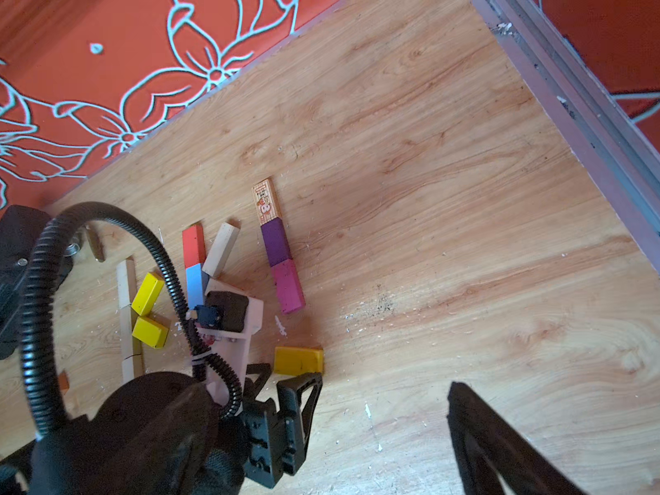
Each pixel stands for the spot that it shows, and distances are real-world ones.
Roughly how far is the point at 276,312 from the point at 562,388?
31.2cm

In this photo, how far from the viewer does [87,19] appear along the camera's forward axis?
39.5cm

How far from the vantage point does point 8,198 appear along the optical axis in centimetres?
62.0

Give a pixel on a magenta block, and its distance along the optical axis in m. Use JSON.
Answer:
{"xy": [290, 285], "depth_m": 0.360}

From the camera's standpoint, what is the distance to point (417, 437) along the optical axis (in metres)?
0.29

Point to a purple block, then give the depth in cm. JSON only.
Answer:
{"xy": [275, 242], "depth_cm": 38.1}

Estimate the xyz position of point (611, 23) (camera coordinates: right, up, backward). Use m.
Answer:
(0.301, 0.222, -0.292)

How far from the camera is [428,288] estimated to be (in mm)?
314

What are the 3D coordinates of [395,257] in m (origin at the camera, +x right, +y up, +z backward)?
(0.078, -0.011, -0.334)

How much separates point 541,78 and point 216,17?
0.48 metres

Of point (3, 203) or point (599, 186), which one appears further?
point (3, 203)

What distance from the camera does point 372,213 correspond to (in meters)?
0.35

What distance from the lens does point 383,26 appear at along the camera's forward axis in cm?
40.5

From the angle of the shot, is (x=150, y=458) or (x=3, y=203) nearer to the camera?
(x=150, y=458)

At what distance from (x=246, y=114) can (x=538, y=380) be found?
20.21 inches

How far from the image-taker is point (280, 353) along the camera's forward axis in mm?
322

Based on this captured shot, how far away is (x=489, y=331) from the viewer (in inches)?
11.25

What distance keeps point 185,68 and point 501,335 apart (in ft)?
2.03

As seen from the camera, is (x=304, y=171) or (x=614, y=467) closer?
(x=614, y=467)

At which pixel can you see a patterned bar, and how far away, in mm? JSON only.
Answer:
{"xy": [267, 203], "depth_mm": 398}
